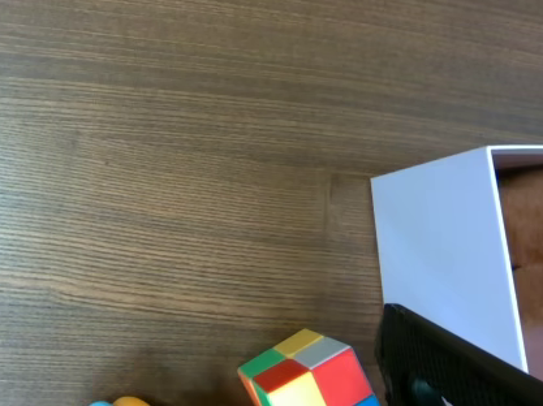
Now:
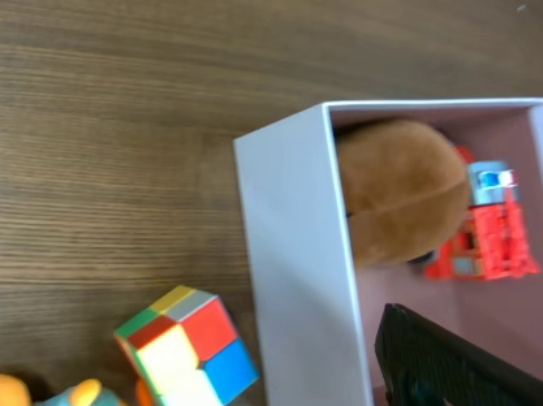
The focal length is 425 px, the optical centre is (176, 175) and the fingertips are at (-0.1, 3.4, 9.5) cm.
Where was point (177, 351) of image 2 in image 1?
[310, 401]
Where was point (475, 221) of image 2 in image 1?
out of view
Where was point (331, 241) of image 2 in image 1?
[496, 297]
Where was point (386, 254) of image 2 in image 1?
out of view
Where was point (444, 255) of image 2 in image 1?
out of view
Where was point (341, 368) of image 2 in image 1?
out of view
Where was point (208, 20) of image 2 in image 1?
[340, 60]
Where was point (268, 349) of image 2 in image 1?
out of view
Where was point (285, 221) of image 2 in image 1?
[430, 271]
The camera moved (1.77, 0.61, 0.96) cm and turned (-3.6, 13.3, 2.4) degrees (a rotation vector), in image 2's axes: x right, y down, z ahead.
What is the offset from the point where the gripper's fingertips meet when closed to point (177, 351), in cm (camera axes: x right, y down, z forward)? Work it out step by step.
Match in image 1: (310, 401)
Lens distortion: small
Corrected for the turn = (310, 401) rotated by (3.6, -13.3, -2.4) degrees = (213, 355)
Disparity in x = 213 - 177 = 36 px
Pixels from centre = 213 - 176 = 37 px
Depth = (focal length · move right - pixels from centre · move ahead) / disparity = (425 · 1.77 - 37 · 0.96) / 36 = (752.25 - 35.52) / 36 = 716.73 / 36 = 19.9 cm
Right of the camera = (x - centre x) · depth / focal length = (177 - 176) · 19.9 / 425 = 0.0 cm
Down from the camera = (y - centre y) · depth / focal length = (351 - 175) · 19.9 / 425 = 8.2 cm
From the fingertips = (right, down, depth) - fingertips = (0.0, 8.2, 19.9) - (-0.1, 3.4, 9.5) = (0.1, 4.8, 10.4) cm
Between the fingers? no
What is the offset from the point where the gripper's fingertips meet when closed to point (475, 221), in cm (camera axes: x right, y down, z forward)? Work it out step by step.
Match in image 1: out of view, so can't triangulate
Depth ≈ 26.7 cm
Right of the camera ≈ 19.1 cm
Down from the camera ≈ 3.0 cm
From the fingertips = (right, down, depth) - fingertips = (19.1, 3.0, 26.7) - (-0.1, 3.4, 9.5) = (19.2, -0.4, 17.2) cm
Between the fingers? no
